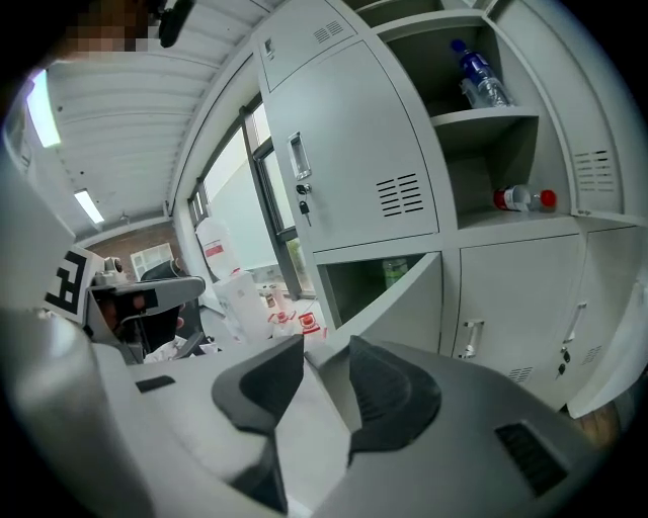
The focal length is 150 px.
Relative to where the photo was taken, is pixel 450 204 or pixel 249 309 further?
pixel 249 309

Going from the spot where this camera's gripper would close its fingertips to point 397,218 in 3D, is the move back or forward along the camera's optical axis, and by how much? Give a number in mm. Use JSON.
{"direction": "forward", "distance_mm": 133}

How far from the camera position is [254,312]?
1.255 m

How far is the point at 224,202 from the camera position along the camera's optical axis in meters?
1.901

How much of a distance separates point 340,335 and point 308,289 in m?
1.501

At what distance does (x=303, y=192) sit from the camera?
293 millimetres

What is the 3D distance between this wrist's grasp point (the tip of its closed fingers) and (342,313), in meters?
0.346

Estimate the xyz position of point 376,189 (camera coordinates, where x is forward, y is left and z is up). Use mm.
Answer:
(242, -87, 121)

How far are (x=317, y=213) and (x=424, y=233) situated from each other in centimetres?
21.0

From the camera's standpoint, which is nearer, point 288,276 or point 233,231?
point 288,276

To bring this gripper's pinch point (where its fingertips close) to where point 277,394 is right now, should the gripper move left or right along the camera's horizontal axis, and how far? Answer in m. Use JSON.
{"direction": "left", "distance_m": 0.021}

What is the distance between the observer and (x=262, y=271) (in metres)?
1.866

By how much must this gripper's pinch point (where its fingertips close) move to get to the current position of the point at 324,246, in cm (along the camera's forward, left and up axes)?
(22.7, -0.4, 8.3)

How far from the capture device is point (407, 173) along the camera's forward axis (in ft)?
0.682

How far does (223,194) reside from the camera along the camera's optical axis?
1.864m

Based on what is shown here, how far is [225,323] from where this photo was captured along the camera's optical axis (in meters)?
1.381

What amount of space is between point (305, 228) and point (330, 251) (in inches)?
3.19

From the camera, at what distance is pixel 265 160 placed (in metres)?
1.244

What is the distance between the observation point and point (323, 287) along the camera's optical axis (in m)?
0.380

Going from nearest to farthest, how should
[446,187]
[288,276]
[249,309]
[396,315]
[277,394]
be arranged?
[277,394]
[396,315]
[446,187]
[249,309]
[288,276]

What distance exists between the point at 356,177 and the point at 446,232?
0.580ft

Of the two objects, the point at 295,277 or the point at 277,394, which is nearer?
the point at 277,394

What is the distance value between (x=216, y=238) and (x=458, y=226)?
4.547ft

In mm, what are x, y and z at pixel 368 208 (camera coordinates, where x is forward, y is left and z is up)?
(261, -76, 92)

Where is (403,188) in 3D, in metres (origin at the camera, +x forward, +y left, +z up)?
(0.219, -0.126, 0.116)

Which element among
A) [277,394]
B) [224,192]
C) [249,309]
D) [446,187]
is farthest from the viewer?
[224,192]

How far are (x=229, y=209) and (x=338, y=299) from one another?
7.088 ft
